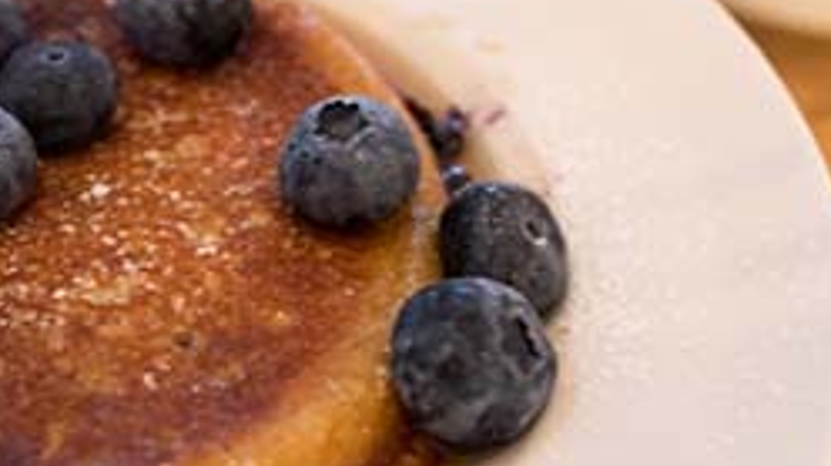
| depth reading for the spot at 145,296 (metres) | 0.305 |
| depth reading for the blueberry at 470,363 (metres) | 0.286 |
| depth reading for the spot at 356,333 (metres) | 0.304 |
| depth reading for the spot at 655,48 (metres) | 0.333 |
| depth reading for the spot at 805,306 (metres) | 0.294 |
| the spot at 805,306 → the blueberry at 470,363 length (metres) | 0.043 |
